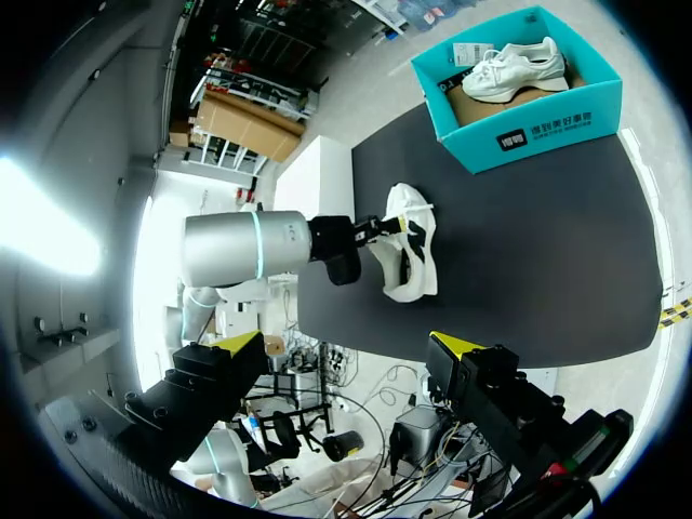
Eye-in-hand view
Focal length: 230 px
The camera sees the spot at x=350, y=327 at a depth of 69.6 cm.
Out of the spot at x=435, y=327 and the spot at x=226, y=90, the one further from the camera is the spot at x=226, y=90.
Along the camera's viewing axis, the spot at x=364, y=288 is 66.9 cm out.
